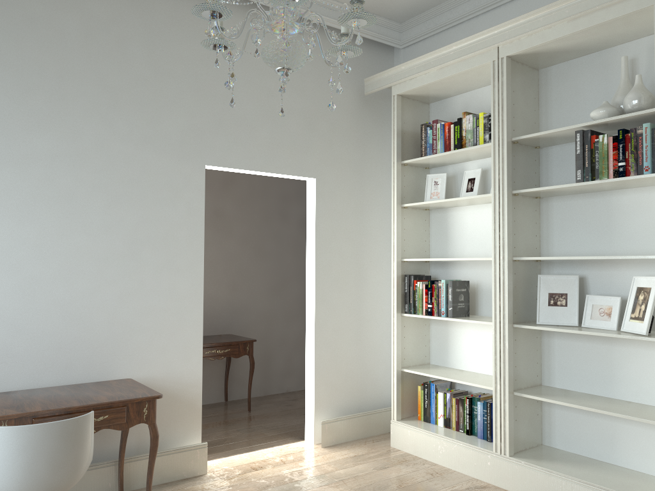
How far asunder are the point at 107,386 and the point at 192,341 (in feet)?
2.24

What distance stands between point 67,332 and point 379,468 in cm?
213

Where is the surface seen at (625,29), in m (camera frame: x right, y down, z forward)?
(1.63, -1.18, 3.10)

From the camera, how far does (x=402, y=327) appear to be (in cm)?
427

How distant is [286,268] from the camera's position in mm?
6053

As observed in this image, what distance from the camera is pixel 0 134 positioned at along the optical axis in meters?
3.08

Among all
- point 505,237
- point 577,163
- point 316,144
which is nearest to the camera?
point 577,163

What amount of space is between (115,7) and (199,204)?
130 cm

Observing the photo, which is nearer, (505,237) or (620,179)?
(620,179)

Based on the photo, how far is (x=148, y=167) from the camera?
11.7 feet

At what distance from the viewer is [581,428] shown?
3425 millimetres

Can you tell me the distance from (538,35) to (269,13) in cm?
206

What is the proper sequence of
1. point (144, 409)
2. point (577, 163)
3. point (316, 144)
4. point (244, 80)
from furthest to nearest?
1. point (316, 144)
2. point (244, 80)
3. point (577, 163)
4. point (144, 409)

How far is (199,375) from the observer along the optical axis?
12.2 ft

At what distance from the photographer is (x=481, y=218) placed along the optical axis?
13.3ft

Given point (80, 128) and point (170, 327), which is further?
point (170, 327)

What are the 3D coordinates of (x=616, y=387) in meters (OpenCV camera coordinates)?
(1.66, 0.82, 3.27)

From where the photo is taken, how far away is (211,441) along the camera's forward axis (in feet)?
14.1

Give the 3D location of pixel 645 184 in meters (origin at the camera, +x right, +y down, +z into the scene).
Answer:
(1.73, -0.33, 3.08)

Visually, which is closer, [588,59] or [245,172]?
[588,59]

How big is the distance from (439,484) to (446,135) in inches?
92.4

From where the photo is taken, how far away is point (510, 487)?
11.0ft

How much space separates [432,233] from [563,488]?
2.02 meters
